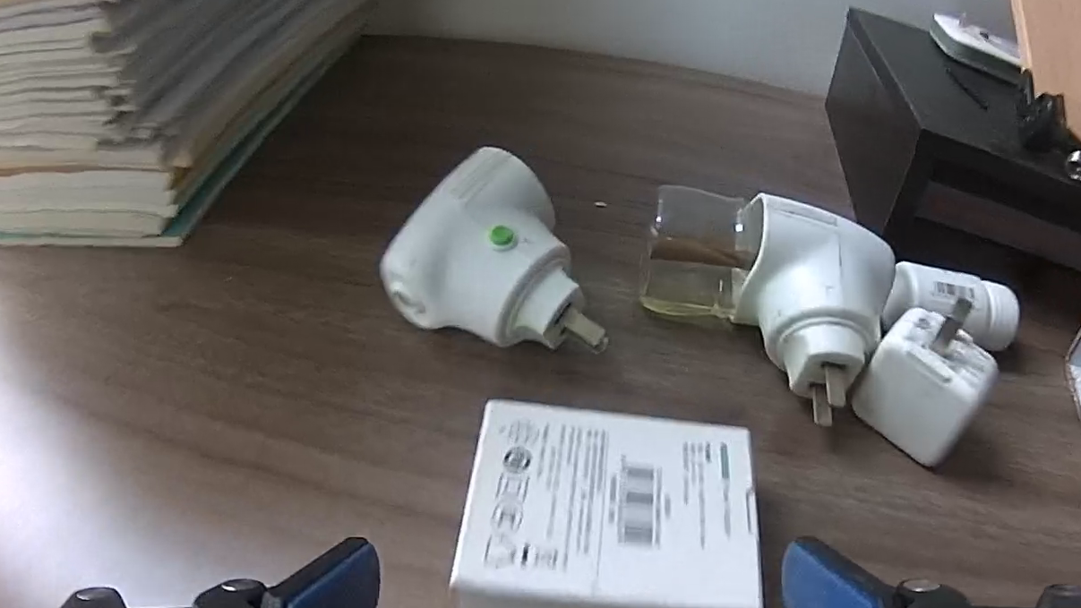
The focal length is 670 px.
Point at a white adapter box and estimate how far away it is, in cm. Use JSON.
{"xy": [597, 523], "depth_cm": 16.2}
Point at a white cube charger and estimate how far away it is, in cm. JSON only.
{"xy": [922, 389], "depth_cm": 19.5}
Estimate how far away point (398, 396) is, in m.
0.21
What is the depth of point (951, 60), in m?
0.30
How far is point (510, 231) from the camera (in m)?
0.20
